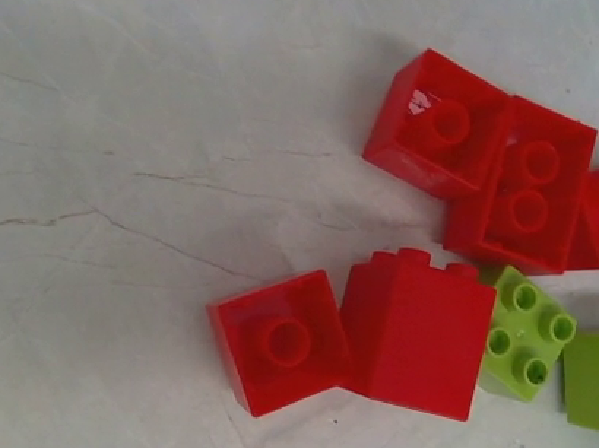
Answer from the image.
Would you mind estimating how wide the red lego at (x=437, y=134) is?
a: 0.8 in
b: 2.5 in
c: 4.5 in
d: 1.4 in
d
